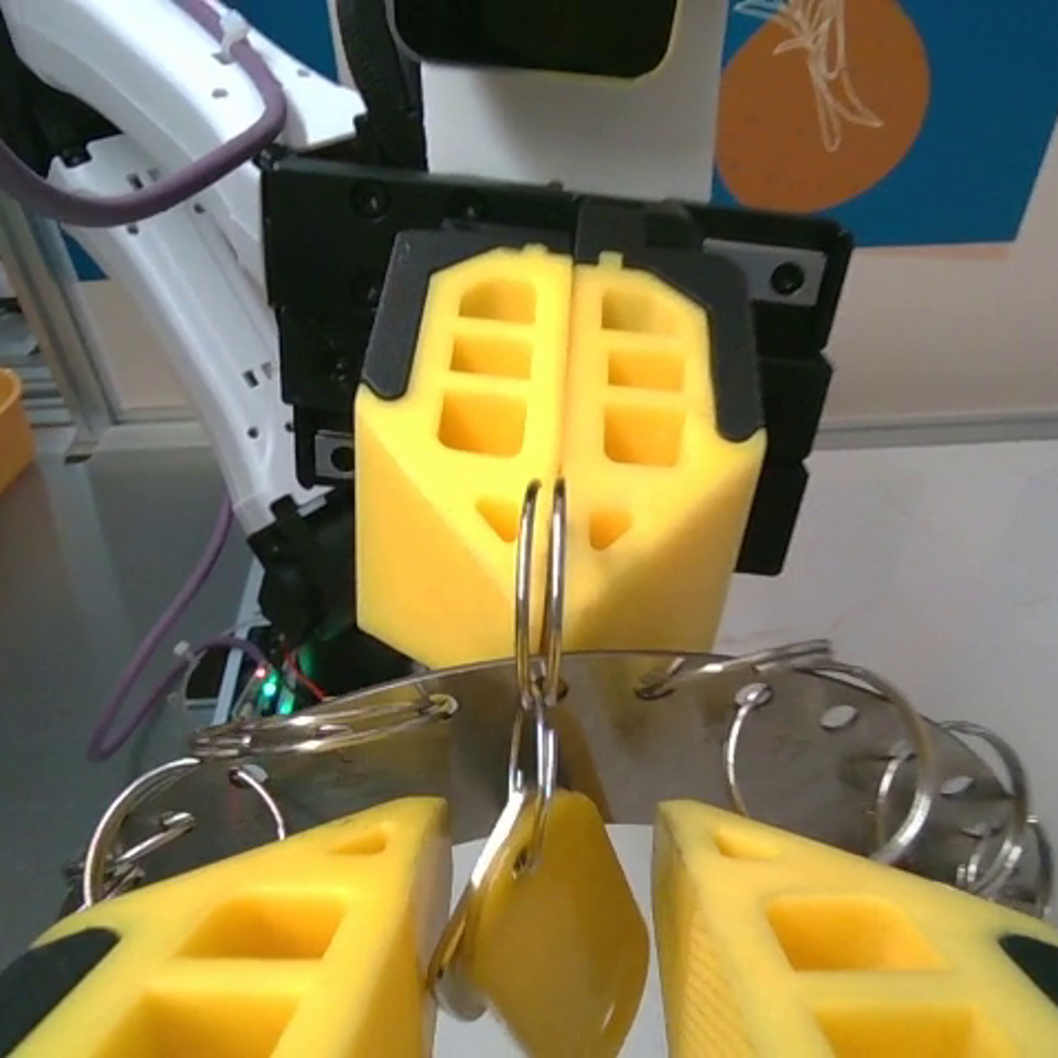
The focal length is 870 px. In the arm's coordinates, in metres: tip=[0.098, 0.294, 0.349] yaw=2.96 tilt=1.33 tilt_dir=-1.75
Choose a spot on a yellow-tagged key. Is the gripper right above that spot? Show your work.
Yellow-tagged key: pixel (578, 937)
Going straight down, the gripper lands at: (552, 838)
Offset right in the image ~ 0.003 m
Offset up in the image ~ -0.007 m
Image right, in the arm's axes = (cos(yaw), sin(yaw)) = (cos(2.96), sin(2.96)) = (-0.984, 0.181)
Image up, in the arm's axes = (-sin(yaw), cos(yaw)) = (-0.181, -0.984)
Move = offset right * image right + offset up * image up = 0.003 * (-0.984, 0.181) + (-0.007) * (-0.181, -0.984) = (-0.002, 0.007) m
Goal = tip + move = (0.098, 0.294) + (-0.002, 0.007) = (0.096, 0.301) m
Distance to move = sqrt((-0.002)**2 + 0.007**2) = 0.007 m
Lined up (within 0.02 m)? 0.007 < 0.02, so yes
